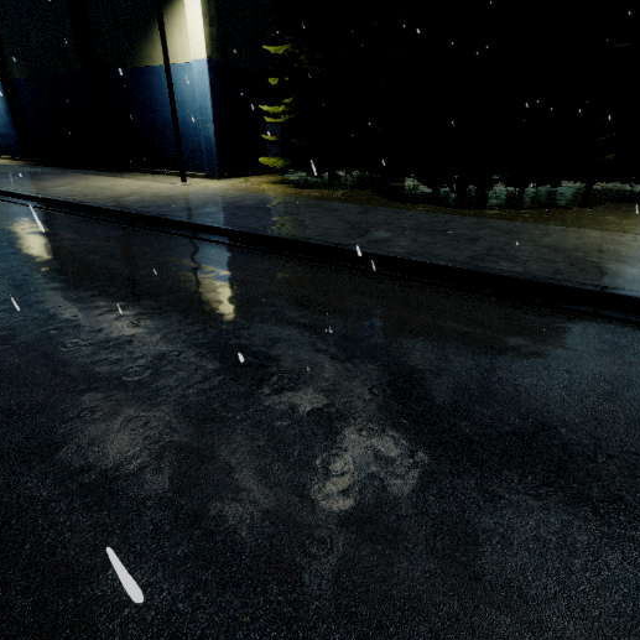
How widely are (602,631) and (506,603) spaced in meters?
0.49

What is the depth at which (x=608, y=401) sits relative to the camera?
3934mm

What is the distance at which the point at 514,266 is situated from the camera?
7.26 metres

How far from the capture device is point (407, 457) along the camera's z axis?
3.22 meters

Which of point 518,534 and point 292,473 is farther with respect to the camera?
point 292,473

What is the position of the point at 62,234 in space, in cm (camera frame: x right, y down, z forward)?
(-652, -213, 1036)

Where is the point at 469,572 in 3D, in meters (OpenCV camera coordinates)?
(0.92, 1.56, 2.32)

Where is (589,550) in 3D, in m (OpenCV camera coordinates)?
(1.76, 1.51, 2.45)

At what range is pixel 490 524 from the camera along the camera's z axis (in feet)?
8.64

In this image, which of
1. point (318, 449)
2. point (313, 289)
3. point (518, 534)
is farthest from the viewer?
point (313, 289)

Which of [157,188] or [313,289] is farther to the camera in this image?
[157,188]

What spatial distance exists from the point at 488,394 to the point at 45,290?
6978 millimetres

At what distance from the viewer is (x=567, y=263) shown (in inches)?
296

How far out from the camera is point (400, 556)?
2.42 metres

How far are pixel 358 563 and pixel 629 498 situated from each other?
2134 millimetres

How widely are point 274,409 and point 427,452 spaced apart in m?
1.48

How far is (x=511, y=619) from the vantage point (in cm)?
208

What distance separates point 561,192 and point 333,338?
1832 cm

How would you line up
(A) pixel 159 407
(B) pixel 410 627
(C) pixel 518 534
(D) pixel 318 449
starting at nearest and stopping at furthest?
(B) pixel 410 627, (C) pixel 518 534, (D) pixel 318 449, (A) pixel 159 407

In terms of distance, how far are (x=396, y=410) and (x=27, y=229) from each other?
1148 cm

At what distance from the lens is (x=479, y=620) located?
6.81 feet

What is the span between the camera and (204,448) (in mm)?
3315

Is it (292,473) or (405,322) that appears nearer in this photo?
(292,473)
